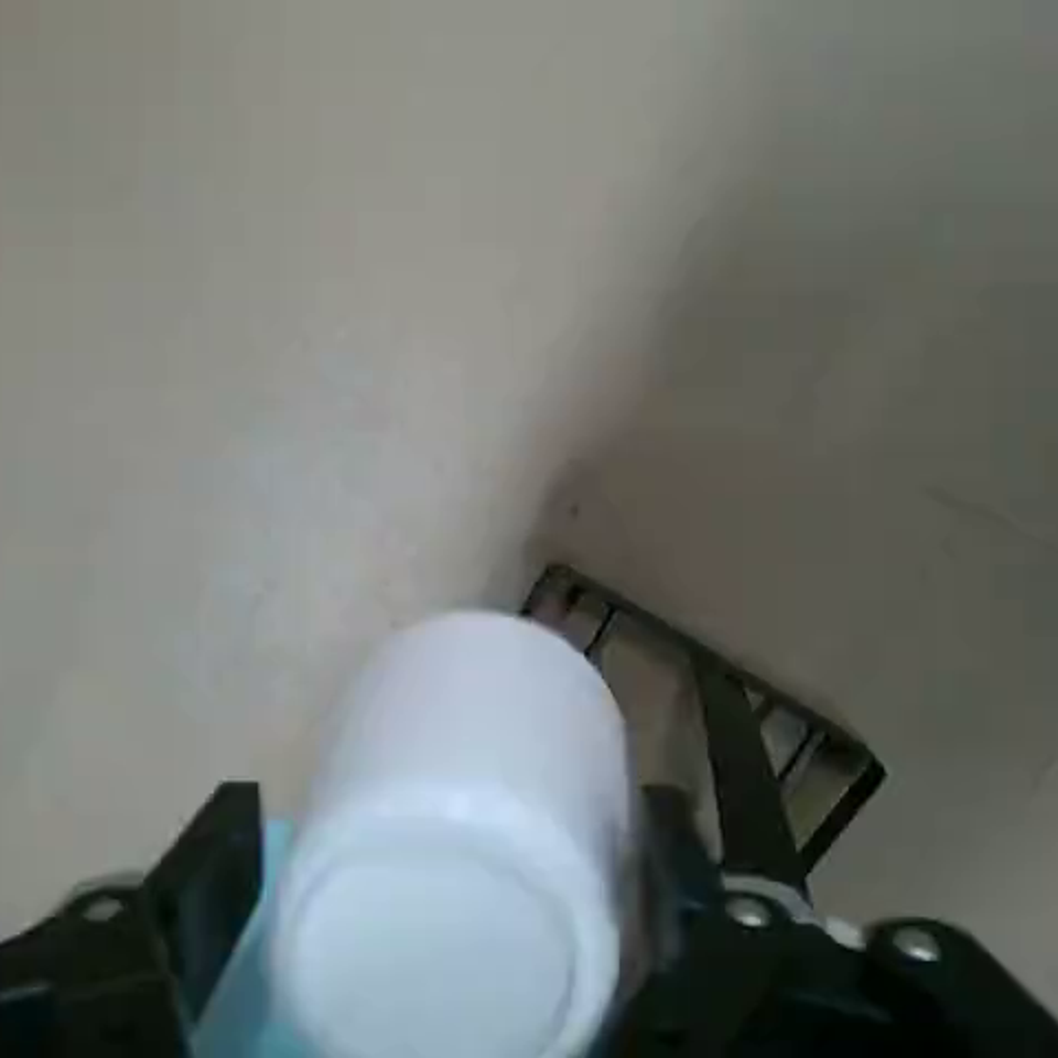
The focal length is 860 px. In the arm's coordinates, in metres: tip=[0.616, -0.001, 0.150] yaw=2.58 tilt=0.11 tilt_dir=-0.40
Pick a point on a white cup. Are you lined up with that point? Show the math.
White cup: at (455, 847)
Where the gripper would land: (454, 818)
Gap right in the picture ≈ 0.005 m
Gap up in the picture ≈ 0.010 m, ignoring height (the point only appears below the landing spot because of the viewpoint)
Picture right, in the arm's axes = (cos(yaw), sin(yaw)) = (cos(2.58), sin(2.58)) = (-0.846, 0.533)
Picture up, in the arm's axes = (-sin(yaw), cos(yaw)) = (-0.533, -0.846)
Move = gap right × picture right + gap up × picture up = 0.005 × (-0.846, 0.533) + 0.010 × (-0.533, -0.846) = (-0.010, -0.006) m
New position = tip + move = (0.616, -0.001) + (-0.010, -0.006) = (0.606, -0.007) m
Length of the move = √((-0.010)² + (-0.006)²) = 0.012 m
Lined up (within 0.02 m)? 0.012 < 0.02, so yes
